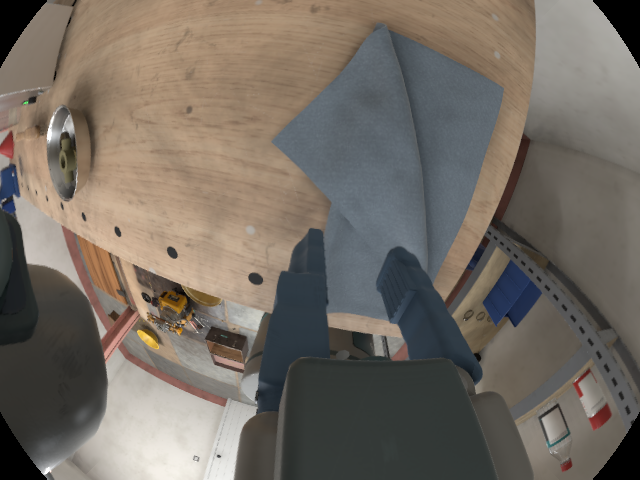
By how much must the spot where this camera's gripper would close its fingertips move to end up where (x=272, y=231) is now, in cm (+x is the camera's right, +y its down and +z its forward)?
(-4.7, -1.6, 6.4)

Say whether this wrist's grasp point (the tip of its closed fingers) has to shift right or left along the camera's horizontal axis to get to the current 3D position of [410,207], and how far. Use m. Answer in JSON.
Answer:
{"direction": "right", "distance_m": 0.077}

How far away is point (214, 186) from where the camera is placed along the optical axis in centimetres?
19.6

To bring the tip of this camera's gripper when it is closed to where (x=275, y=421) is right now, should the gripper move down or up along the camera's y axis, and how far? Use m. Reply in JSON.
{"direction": "down", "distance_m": 0.031}

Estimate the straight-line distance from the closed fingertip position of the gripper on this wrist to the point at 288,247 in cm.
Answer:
7.8

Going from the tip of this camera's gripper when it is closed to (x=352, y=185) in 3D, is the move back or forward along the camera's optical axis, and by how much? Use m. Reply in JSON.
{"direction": "forward", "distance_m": 0.028}

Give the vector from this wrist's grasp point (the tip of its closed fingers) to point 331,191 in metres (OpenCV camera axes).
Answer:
(0.010, -0.049, 0.033)

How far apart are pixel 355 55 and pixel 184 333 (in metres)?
2.47

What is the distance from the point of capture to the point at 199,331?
68.92 inches

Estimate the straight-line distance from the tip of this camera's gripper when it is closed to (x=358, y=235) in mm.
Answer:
70

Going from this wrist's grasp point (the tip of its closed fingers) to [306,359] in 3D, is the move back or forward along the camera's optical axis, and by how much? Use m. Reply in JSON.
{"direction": "back", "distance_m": 0.121}

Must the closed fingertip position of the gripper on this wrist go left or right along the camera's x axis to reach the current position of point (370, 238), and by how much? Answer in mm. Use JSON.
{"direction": "right", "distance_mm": 49}

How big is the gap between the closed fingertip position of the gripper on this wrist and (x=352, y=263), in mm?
83

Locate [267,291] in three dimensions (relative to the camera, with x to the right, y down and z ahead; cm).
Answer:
(-6.3, 6.2, 25.3)

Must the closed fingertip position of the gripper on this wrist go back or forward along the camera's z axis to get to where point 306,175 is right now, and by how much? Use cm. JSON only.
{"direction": "forward", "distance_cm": 3.7}

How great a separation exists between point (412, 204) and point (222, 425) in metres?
3.73

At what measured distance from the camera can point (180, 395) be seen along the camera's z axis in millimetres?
2393

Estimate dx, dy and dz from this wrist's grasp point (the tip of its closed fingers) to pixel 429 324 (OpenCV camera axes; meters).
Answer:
(0.051, 0.032, -0.063)

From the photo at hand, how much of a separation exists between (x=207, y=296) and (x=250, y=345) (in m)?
0.85

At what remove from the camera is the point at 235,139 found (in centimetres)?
17.4
